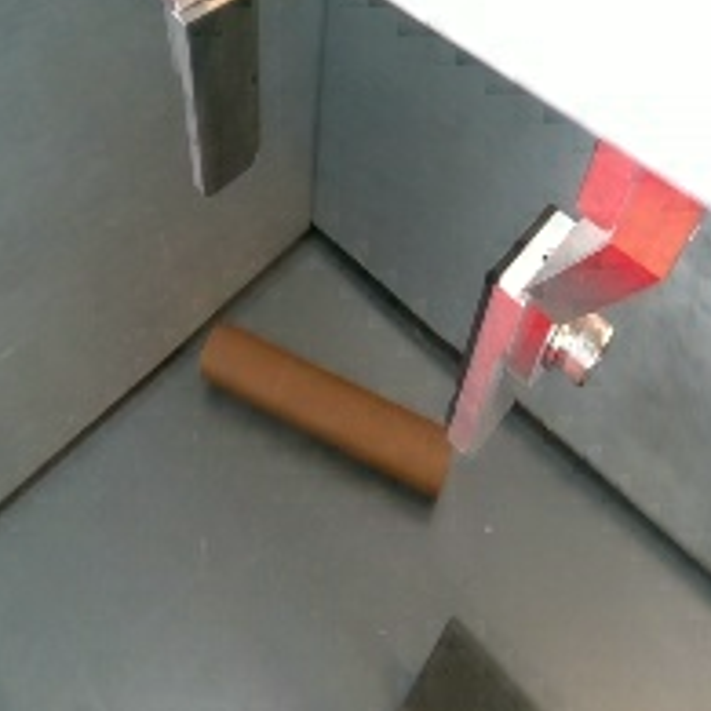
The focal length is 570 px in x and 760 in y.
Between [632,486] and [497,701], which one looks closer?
[497,701]

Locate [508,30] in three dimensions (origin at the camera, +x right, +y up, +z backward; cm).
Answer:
(1.9, 3.0, -7.3)

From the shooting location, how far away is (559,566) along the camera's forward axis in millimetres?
311

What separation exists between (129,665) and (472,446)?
213 millimetres

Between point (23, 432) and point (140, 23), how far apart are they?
194 millimetres

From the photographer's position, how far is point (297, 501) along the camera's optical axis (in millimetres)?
317

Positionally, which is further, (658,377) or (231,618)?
(658,377)

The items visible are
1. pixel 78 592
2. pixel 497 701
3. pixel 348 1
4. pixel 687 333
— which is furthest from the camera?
pixel 348 1

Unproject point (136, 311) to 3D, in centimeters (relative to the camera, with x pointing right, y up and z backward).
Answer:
(-13.4, 2.0, -33.9)

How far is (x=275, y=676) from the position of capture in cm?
26.9

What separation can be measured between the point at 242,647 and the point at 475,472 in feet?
0.494

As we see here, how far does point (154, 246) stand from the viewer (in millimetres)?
346

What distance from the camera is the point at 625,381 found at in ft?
1.079

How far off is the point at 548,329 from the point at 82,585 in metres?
0.263

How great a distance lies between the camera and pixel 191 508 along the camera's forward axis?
309 mm

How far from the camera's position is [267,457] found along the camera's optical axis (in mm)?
329

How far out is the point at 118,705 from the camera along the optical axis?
256mm

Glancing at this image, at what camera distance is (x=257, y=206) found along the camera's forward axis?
38.9cm

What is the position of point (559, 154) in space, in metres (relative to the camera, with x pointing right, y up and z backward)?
(0.118, 0.088, -0.350)

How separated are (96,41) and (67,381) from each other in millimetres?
149

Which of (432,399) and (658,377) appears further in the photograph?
(432,399)

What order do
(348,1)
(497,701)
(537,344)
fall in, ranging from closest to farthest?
(537,344) < (497,701) < (348,1)

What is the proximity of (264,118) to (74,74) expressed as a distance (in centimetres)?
12.3
